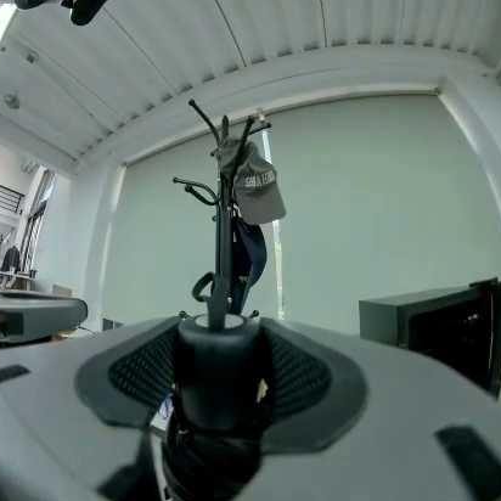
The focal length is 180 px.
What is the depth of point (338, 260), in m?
0.969
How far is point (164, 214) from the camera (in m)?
1.581
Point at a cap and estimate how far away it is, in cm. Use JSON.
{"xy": [259, 198], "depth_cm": 45.6}
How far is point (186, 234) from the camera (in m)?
1.430
